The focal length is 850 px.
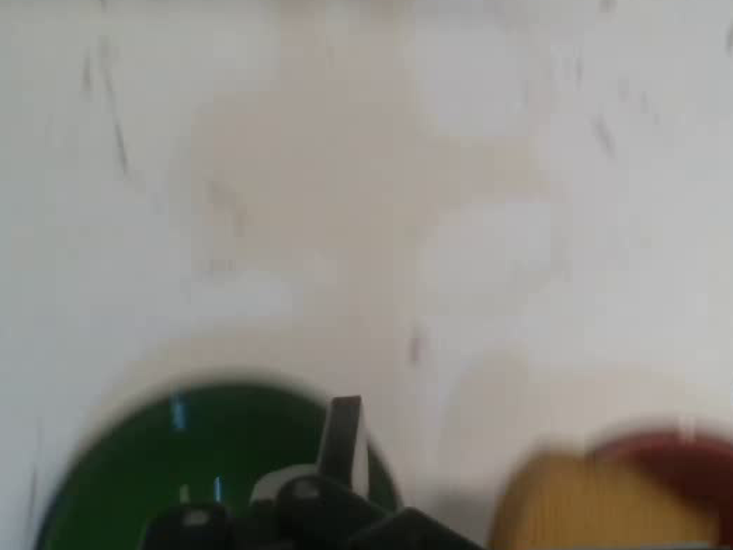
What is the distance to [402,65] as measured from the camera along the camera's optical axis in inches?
19.54

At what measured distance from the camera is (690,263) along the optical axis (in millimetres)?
457

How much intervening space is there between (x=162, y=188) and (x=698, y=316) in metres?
0.292

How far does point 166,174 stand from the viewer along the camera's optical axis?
46.0 centimetres

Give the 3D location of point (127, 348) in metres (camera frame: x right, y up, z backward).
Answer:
(-0.118, -0.036, -0.426)

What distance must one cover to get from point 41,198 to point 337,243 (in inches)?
6.12

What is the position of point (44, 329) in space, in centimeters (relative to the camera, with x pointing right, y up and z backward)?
(-15.8, -2.7, -42.7)

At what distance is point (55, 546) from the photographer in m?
0.387

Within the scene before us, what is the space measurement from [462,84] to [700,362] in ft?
0.667

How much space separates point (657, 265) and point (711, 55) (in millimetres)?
147

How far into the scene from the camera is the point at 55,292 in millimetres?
434

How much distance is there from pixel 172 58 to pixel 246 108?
0.175ft

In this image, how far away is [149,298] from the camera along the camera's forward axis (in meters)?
0.435

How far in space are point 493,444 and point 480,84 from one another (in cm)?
20.9

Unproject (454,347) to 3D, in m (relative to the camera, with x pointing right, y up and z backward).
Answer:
(0.045, -0.037, -0.434)

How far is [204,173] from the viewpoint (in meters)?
0.461

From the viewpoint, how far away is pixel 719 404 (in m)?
0.432

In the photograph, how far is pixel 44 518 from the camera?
0.399 m
